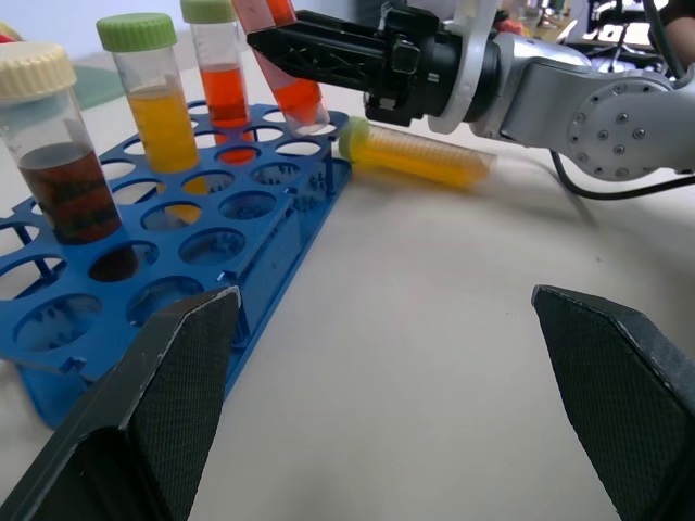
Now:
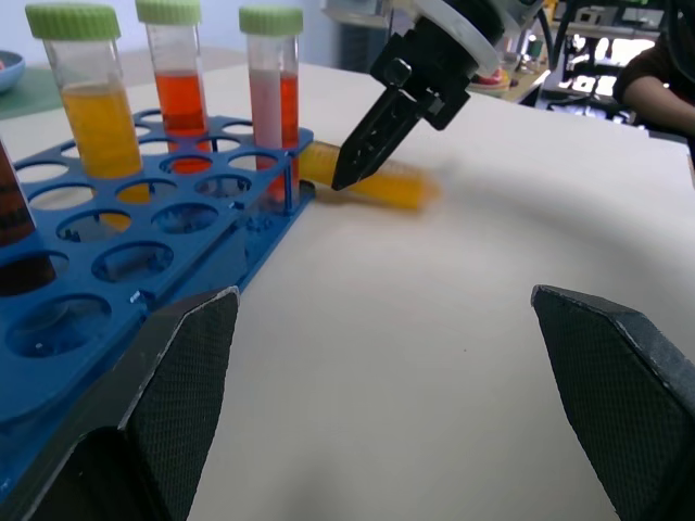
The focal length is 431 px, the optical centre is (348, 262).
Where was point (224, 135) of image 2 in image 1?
[265, 123]
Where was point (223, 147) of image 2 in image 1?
[264, 136]
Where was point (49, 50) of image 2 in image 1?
[117, 60]
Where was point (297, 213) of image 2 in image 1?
[338, 192]
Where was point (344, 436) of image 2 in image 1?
[406, 388]
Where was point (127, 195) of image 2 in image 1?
[192, 187]
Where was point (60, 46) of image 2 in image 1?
[126, 56]
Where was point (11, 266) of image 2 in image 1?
[109, 256]
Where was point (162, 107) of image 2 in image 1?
[207, 99]
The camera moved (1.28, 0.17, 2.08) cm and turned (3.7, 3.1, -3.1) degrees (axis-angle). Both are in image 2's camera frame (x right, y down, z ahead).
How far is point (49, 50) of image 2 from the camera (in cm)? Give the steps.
Same point in image 1: (117, 60)
Lens distortion: small
Corrected for the turn = (117, 60) rotated by (-3.7, -3.1, 3.1) degrees = (104, 75)
Disparity in x = 104 - 49 = 55 px
Pixels from centre = 104 - 348 = -244 px
Depth = (focal length × move right - pixels from centre × move ahead) / disparity = (431 × 1.28 - (-244) × 2.08) / 55 = (551.68 - (-507.52)) / 55 = 1059.2 / 55 = 19.3 cm
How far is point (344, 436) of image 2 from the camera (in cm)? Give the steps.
Same point in image 1: (406, 388)
Lens distortion: small
Corrected for the turn = (406, 388) rotated by (-3.7, -3.1, 3.1) degrees = (376, 420)
Disparity in x = 376 - 344 = 32 px
Pixels from centre = 376 - 348 = 28 px
Depth = (focal length × move right - pixels from centre × move ahead) / disparity = (431 × 1.28 - 28 × 2.08) / 32 = (551.68 - 58.24) / 32 = 493.44 / 32 = 15.4 cm
